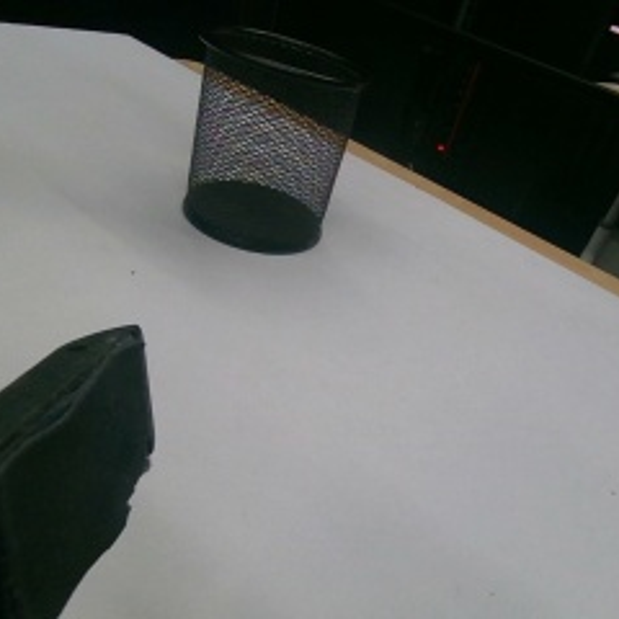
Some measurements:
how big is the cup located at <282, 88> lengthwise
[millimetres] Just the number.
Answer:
124
